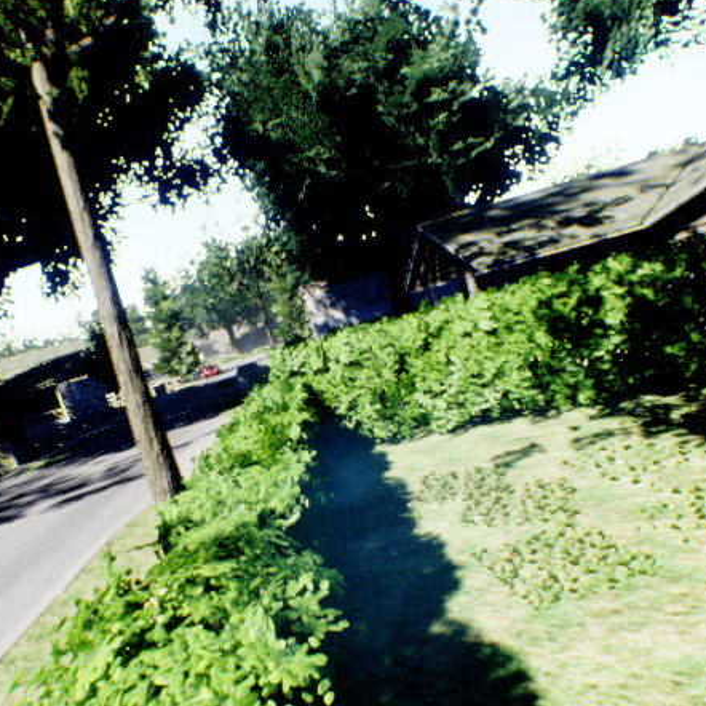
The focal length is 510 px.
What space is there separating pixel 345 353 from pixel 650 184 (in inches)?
487

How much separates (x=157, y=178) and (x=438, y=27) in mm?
21730

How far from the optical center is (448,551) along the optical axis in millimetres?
6834

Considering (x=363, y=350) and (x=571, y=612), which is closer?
(x=571, y=612)

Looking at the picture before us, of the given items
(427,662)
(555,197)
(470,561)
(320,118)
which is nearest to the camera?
(427,662)

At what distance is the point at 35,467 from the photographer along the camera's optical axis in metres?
24.5

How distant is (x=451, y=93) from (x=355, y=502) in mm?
35206

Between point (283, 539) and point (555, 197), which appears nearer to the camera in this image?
point (283, 539)

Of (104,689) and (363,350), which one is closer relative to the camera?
(104,689)

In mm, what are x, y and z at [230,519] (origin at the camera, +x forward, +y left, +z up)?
(3777, 954, -1308)

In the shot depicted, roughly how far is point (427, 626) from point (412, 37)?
134 ft

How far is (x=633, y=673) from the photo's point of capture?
4.20 meters

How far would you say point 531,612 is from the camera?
5225 millimetres

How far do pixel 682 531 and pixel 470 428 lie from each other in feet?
21.3

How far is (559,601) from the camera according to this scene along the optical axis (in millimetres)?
5320

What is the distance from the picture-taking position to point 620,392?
12.6 meters

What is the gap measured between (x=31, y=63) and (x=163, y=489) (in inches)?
412

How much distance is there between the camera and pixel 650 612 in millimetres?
4897

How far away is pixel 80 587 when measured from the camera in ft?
26.5

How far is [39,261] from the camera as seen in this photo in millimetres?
31955

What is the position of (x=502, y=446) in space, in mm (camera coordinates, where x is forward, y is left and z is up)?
(10687, -2999, -1970)

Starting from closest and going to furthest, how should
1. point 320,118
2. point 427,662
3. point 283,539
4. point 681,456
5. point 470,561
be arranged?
point 283,539 → point 427,662 → point 470,561 → point 681,456 → point 320,118

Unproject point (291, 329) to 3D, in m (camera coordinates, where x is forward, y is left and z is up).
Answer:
(78.60, 9.69, 3.17)
